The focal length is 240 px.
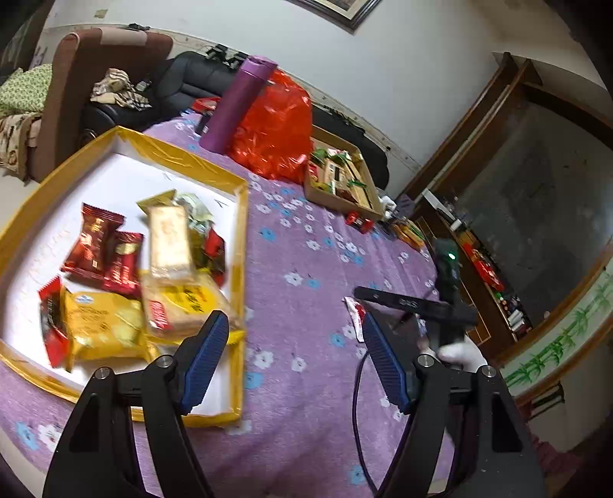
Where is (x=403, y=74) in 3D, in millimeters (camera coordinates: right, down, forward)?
(843, -1384, 1315)

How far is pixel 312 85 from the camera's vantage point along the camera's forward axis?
142.3cm

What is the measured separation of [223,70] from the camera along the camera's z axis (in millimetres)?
1158

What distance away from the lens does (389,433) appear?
0.675ft

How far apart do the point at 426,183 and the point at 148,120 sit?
2012mm

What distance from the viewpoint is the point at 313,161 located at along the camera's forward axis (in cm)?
58.0

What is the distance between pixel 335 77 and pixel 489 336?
6.182 ft

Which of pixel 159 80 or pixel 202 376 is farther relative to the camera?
pixel 159 80

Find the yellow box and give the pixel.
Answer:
(238, 245)

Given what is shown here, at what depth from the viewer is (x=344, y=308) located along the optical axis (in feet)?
1.089

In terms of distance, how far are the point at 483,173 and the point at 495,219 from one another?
44.2 cm

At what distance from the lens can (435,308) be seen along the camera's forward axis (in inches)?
8.98

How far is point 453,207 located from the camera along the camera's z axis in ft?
4.717

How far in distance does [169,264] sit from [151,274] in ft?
0.060

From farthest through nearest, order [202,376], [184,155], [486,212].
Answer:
[486,212]
[184,155]
[202,376]

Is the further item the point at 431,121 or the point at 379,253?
the point at 431,121

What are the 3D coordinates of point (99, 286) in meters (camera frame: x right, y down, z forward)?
(-0.162, 0.029, 0.145)

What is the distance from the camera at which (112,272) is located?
0.154 metres
